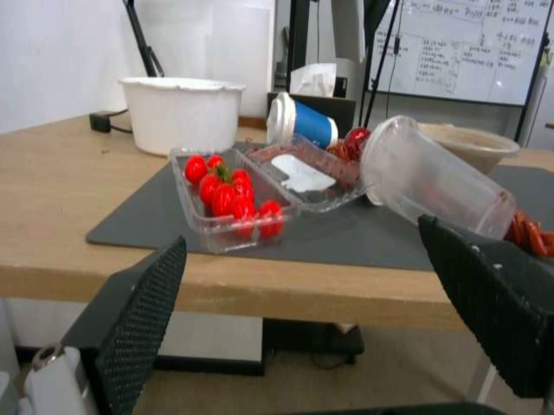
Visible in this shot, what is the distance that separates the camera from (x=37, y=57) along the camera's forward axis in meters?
0.767

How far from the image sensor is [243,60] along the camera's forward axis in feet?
2.408

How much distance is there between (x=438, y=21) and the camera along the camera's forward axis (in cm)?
238.3

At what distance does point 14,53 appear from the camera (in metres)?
0.765

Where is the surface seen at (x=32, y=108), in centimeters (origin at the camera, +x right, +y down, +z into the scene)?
(-72.8, -22.8, 80.5)

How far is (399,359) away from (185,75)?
1.175m

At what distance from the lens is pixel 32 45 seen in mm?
760

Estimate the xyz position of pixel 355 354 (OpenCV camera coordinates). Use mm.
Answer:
(308, 438, 1137)

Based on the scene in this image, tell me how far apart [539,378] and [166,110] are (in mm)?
462

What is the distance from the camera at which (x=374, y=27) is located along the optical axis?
4.125 feet

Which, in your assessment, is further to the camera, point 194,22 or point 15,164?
point 194,22

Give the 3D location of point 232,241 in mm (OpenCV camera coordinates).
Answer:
(-40, 19, 239)

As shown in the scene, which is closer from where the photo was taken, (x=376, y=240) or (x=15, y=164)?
(x=376, y=240)

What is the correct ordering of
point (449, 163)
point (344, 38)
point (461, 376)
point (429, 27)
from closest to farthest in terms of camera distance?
point (449, 163)
point (461, 376)
point (344, 38)
point (429, 27)

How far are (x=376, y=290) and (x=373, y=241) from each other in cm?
7.0

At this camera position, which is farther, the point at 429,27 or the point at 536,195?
the point at 429,27

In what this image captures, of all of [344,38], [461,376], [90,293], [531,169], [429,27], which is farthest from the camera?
[429,27]

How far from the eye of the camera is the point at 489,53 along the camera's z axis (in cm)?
247.4

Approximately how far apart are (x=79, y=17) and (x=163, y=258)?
0.908 meters

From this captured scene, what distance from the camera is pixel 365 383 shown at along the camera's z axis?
1.099m

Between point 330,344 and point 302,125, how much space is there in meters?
0.846

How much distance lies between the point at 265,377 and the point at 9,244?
990 millimetres

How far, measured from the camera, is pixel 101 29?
748 millimetres
